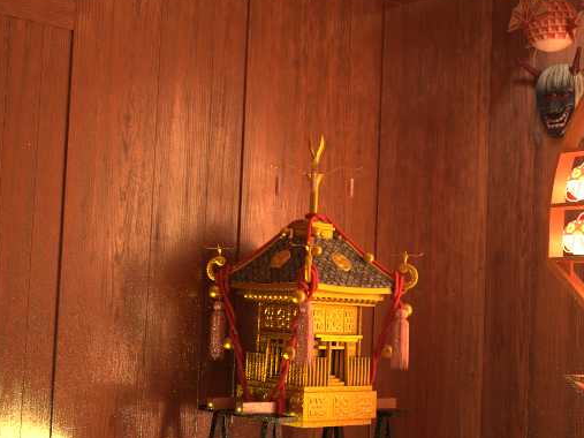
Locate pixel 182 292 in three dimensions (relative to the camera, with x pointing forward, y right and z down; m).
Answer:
(3.92, -0.42, 0.28)

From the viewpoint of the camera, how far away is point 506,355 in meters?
5.06

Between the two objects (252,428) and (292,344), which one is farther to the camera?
(252,428)

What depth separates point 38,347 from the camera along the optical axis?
3.50 m

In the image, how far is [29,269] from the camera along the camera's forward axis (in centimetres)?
349

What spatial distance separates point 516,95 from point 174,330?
7.48 ft

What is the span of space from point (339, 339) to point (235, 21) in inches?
53.8

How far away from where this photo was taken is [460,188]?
16.7 feet

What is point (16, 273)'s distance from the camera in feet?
11.3

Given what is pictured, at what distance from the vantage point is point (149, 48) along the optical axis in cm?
387

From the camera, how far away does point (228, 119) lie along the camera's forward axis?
4.12 metres

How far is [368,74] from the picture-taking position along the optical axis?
184 inches

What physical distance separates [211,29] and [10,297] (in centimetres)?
136

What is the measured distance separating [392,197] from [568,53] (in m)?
1.13

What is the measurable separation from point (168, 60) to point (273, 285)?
0.96 m

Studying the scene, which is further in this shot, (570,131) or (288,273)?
(570,131)

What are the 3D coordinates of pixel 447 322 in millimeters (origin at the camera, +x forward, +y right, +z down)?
(4984, 755, 503)

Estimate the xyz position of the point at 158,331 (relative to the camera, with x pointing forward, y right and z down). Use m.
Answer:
(3.84, -0.51, 0.43)

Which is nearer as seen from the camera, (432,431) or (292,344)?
(292,344)

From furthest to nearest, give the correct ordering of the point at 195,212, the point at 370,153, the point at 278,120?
1. the point at 370,153
2. the point at 278,120
3. the point at 195,212

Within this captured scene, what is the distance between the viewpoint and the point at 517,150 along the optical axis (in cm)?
513

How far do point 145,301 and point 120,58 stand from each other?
0.91m

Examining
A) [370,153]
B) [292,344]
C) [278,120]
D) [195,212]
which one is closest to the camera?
[292,344]
